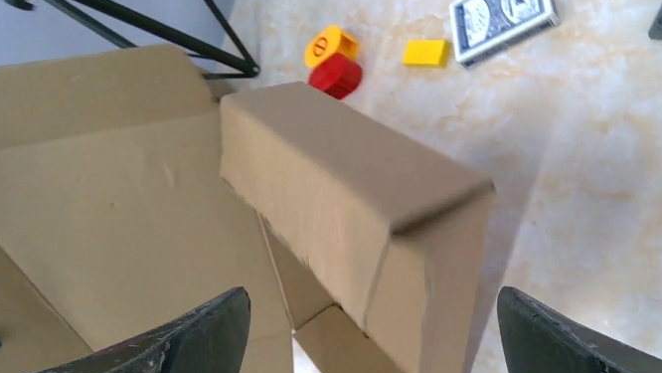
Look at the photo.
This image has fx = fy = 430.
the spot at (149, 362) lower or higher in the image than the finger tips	lower
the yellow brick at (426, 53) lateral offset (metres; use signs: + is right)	0.05
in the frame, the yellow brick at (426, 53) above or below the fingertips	above
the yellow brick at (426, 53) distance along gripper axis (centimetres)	35
